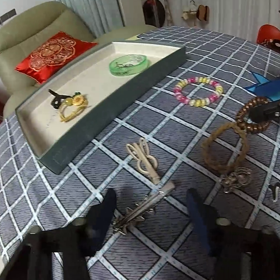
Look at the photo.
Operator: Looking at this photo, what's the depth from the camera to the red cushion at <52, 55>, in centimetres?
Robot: 69.1 centimetres, roughly.
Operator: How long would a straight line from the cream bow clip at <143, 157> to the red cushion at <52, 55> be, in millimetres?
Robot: Approximately 886 millimetres.
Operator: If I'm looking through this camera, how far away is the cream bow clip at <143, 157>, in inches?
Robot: Around 5.9 inches.
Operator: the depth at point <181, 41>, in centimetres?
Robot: Approximately 36.1 centimetres.
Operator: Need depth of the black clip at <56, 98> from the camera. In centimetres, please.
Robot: Estimated at 23.1 centimetres.
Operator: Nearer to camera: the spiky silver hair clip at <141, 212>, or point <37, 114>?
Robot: The spiky silver hair clip at <141, 212> is nearer.
